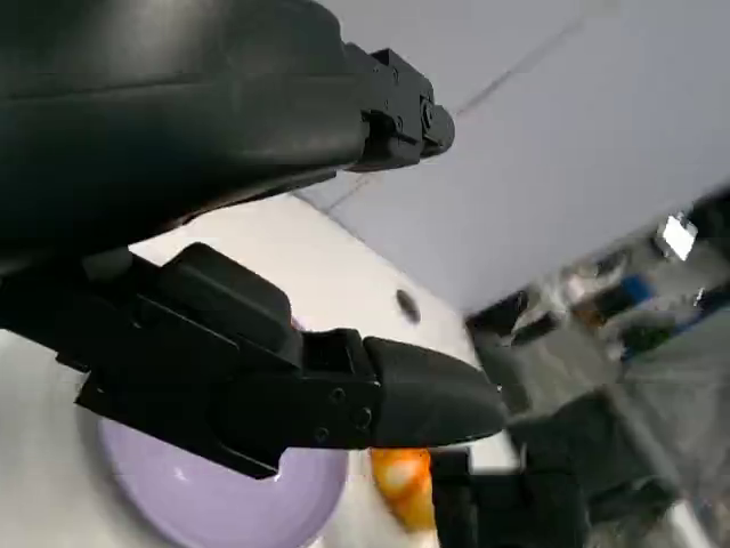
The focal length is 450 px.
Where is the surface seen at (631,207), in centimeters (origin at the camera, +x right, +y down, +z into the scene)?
(34.4, -9.1, 58.9)

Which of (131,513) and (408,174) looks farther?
(408,174)

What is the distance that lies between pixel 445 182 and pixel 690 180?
31.6 centimetres

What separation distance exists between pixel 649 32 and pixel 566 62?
7.9cm

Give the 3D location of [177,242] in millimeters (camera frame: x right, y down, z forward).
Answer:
(-154, -26, 355)

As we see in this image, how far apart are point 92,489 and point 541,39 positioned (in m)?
0.50

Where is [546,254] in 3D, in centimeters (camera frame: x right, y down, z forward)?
(25.2, -3.1, 64.3)

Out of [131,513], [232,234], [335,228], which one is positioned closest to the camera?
[131,513]

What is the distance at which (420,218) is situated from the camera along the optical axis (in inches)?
22.77

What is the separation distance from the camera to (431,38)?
42.2 cm

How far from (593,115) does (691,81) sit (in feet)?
0.33

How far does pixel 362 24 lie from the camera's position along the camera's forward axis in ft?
1.35

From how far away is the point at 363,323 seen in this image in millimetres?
496

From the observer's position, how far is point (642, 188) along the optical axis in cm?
56.8

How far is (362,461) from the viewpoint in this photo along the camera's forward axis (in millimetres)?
371

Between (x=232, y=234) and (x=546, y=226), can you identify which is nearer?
(x=232, y=234)

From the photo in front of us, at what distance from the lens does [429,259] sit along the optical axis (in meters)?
0.63

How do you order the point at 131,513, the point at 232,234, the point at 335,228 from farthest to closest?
the point at 335,228, the point at 232,234, the point at 131,513

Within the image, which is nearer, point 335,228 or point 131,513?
point 131,513

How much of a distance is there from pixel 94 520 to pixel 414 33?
0.44 metres

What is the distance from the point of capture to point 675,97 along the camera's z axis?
481mm

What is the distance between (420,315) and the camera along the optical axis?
616 mm

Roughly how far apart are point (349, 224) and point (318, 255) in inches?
3.49
